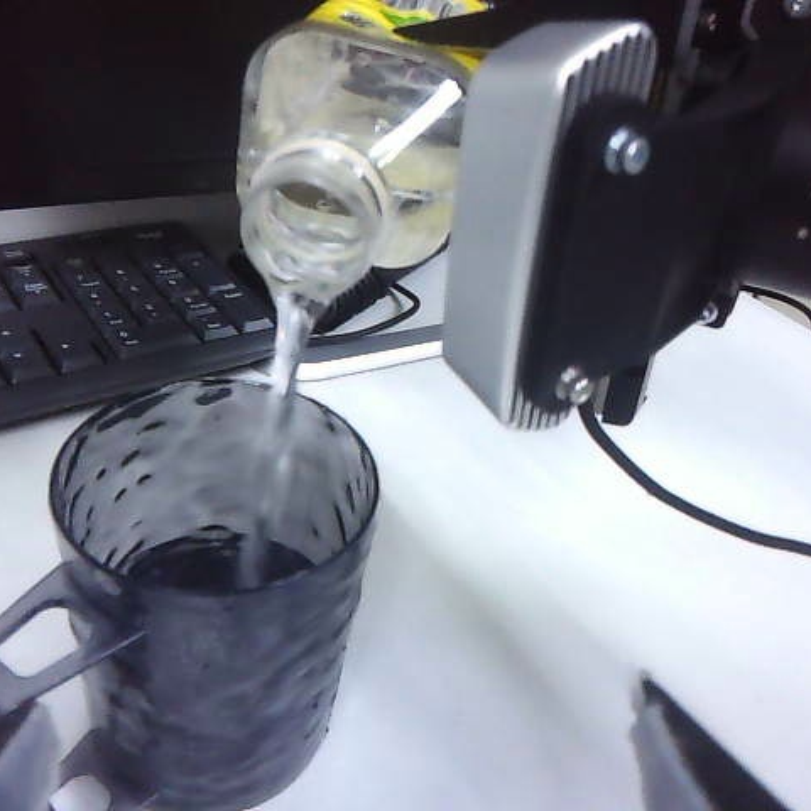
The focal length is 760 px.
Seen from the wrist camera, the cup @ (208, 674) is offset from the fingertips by 3.7 cm left.
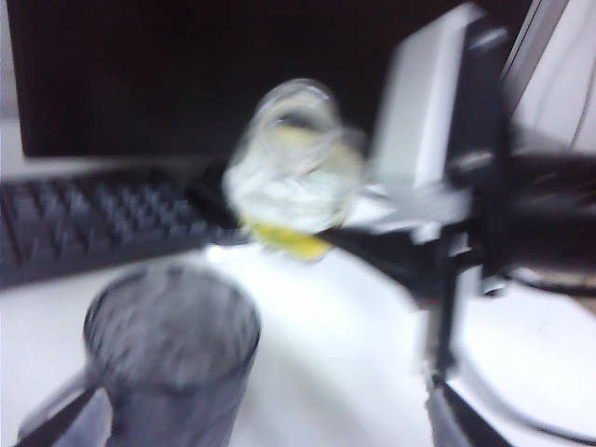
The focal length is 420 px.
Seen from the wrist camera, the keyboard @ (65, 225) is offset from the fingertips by 18.2 cm left.
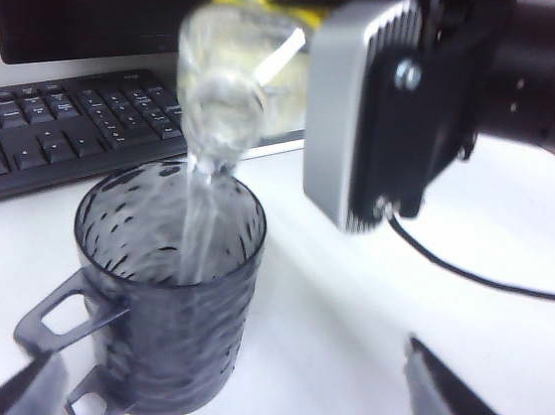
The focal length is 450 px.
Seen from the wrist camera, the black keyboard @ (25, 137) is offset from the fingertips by 17.3 cm left.
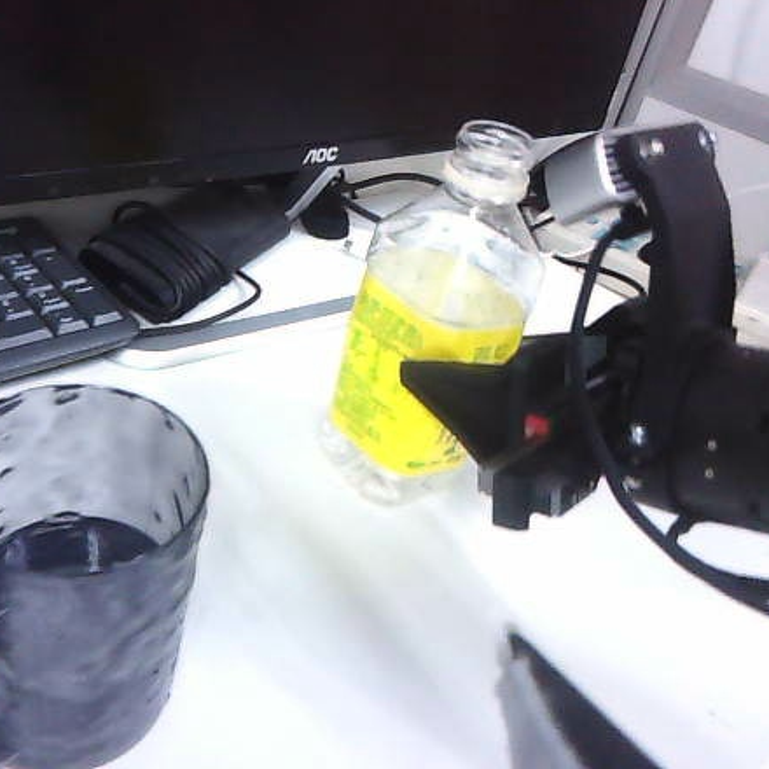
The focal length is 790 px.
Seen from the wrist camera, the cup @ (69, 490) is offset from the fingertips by 6.1 cm left.
